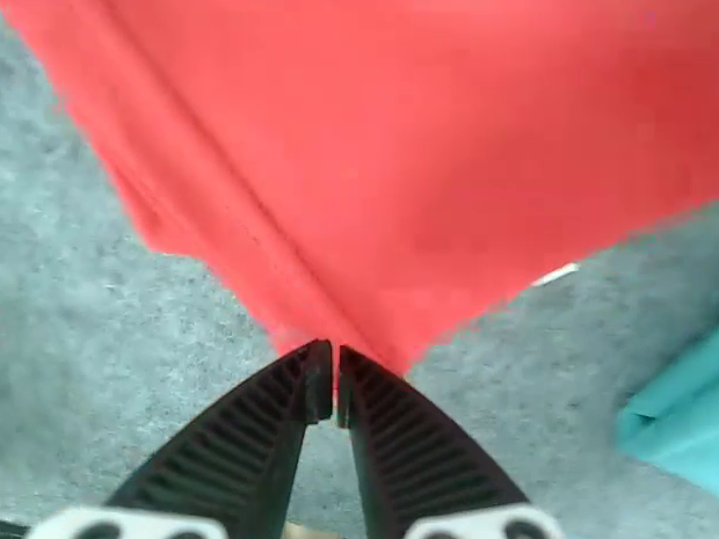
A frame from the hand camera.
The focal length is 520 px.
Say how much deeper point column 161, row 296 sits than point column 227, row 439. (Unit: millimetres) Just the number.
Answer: 90
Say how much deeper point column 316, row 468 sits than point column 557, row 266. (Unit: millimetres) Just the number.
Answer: 47
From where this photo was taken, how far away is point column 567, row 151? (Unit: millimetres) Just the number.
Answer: 156
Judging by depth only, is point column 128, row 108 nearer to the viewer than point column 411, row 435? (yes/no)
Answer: no
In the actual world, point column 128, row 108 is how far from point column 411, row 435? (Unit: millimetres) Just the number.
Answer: 124
